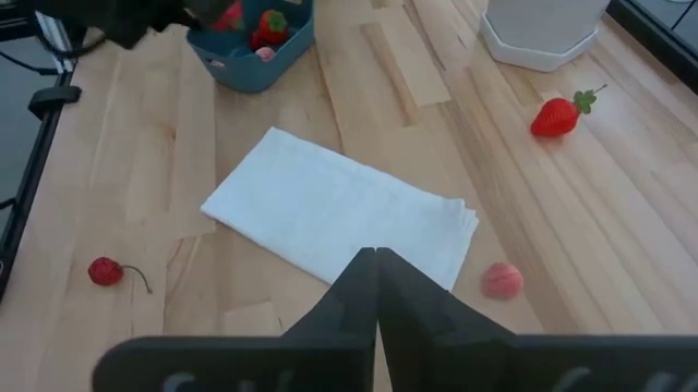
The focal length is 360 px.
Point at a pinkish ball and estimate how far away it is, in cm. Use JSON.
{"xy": [503, 279], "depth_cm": 27.2}
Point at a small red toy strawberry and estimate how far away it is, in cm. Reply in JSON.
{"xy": [273, 31], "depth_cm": 45.1}
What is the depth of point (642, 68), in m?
0.409
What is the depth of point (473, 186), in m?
0.340
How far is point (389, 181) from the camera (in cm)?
34.0
